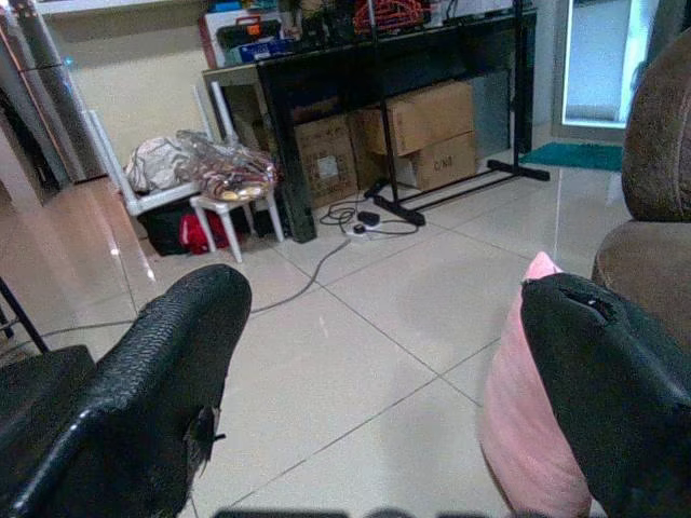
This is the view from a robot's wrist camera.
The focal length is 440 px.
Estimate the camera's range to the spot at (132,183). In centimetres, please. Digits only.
180.4

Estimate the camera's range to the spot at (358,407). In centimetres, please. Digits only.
96.4

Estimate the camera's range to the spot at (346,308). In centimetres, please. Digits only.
130.8

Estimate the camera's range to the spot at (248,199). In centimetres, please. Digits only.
159.6

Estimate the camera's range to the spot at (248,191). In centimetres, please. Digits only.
159.2

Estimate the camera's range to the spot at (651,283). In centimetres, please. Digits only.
56.2

